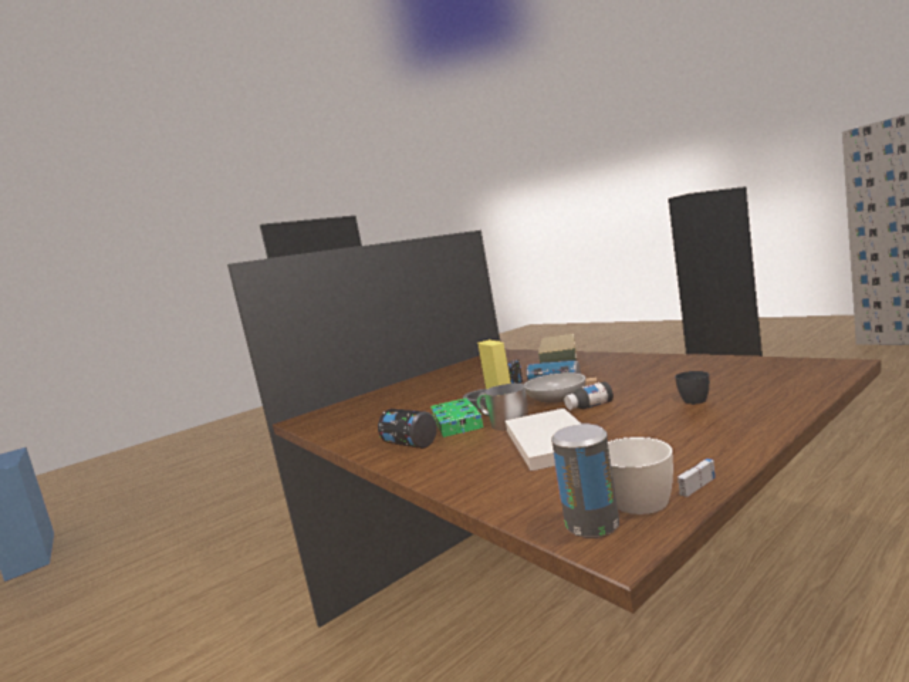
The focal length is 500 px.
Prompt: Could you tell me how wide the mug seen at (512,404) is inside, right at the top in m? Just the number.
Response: 0.08

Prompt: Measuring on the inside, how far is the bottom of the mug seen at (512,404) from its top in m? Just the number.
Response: 0.07

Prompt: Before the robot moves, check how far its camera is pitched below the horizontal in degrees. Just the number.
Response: 8

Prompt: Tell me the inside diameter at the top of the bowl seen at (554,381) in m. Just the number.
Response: 0.13

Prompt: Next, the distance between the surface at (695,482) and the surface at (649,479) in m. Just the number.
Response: 0.09

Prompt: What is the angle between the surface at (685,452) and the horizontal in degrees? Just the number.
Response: 0

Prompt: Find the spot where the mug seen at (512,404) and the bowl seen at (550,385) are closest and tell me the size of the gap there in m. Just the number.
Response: 0.06

